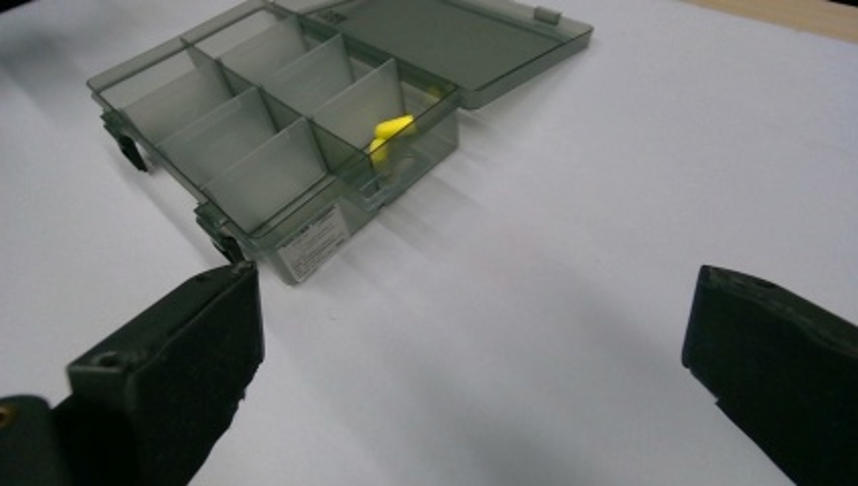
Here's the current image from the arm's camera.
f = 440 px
Can u tell how long the white label at <322, 237> is
Answer: About 1.3 inches
Can you estimate how far the grey plastic compartment box at <251, 106> is from the white label at <322, 237>?
Answer: About 4.0 inches
I want to know how far the grey plastic compartment box at <251, 106> is from the camera.
Answer: About 9.9 inches
